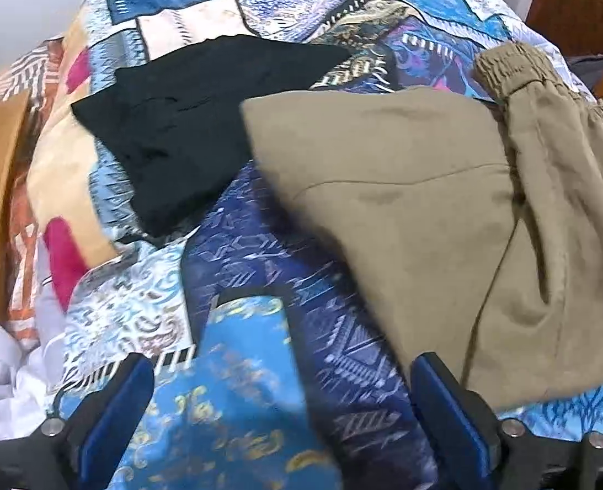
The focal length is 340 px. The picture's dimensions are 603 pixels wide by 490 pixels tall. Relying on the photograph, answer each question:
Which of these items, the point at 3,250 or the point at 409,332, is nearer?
the point at 409,332

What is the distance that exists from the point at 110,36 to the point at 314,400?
53.1 cm

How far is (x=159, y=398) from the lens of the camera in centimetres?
16.8

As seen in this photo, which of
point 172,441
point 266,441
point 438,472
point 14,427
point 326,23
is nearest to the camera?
point 438,472

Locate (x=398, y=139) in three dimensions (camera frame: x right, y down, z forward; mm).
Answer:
(47, -51, 154)

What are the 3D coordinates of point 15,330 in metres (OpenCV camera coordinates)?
(-0.302, 0.086, 0.256)

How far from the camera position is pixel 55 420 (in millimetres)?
60

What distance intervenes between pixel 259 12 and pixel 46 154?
378 millimetres

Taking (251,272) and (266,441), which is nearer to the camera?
(266,441)

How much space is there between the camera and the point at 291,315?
0.14 m

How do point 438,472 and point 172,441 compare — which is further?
point 172,441

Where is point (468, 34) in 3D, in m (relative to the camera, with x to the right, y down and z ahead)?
(0.197, -0.247, 0.304)

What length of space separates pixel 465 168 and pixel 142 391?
0.16 metres

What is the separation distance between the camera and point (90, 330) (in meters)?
0.21

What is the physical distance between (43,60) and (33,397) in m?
0.72

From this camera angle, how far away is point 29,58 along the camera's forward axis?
1.693ft

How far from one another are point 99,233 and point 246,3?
444mm

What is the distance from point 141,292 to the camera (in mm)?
200

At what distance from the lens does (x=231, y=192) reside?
0.24 meters

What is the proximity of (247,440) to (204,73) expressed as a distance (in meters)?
0.38

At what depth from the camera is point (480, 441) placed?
0.200ft

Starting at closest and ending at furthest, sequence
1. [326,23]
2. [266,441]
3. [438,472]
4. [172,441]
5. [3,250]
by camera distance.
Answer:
[438,472], [266,441], [172,441], [3,250], [326,23]

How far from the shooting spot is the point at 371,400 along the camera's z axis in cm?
10.7
